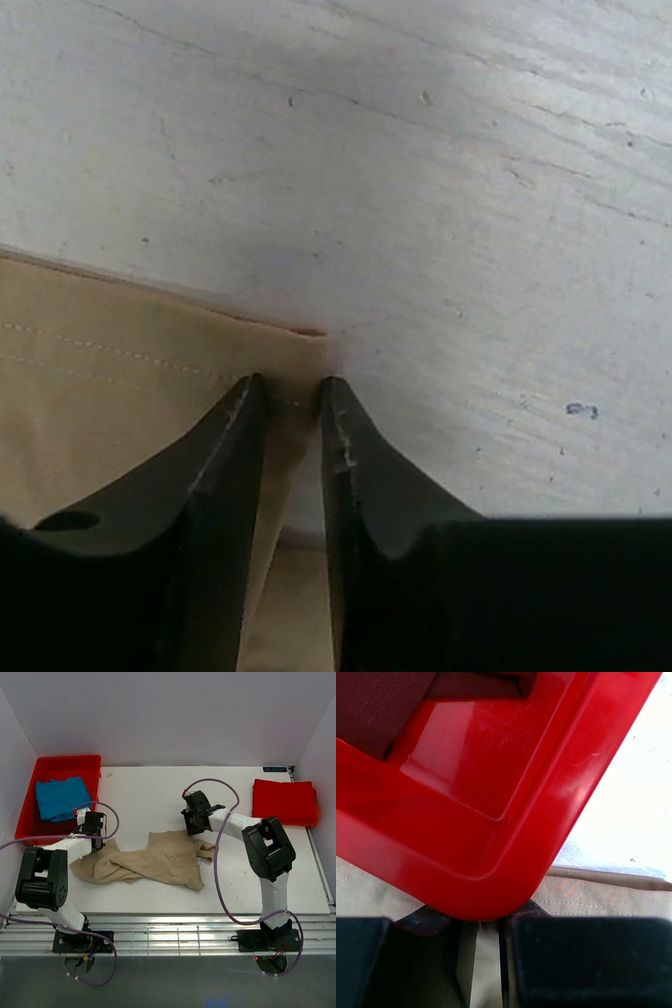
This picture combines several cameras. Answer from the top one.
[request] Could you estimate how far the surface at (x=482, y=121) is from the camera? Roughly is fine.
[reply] 5 in
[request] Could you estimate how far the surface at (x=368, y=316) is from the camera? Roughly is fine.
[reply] 6 in
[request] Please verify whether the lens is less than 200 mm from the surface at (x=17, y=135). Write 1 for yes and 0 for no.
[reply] 1
